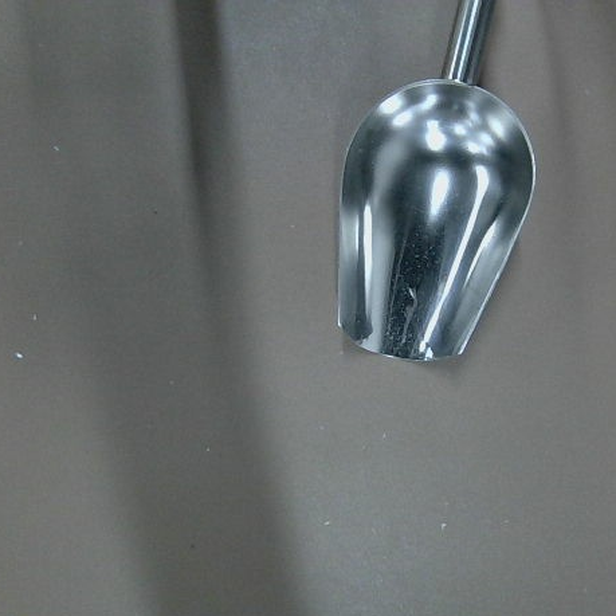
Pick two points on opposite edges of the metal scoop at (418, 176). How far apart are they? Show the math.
Real size ≈ 9.9 cm
Endpoints: (344, 168), (533, 189)
Apparent size = √((533 − 344)² + (189 − 168)²) = 190 px
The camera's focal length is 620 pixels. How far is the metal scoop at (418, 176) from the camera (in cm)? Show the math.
Distance from the camera = focal length × real size / apparent size = 620 × 9.9 / 190 = 32.3 cm
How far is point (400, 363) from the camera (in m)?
0.358
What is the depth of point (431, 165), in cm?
32.3
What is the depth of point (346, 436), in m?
0.359
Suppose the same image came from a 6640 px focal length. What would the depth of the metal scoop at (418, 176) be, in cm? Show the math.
Distance from the camera = focal length × real size / apparent size = 6640 × 9.9 / 190 = 346.0 cm
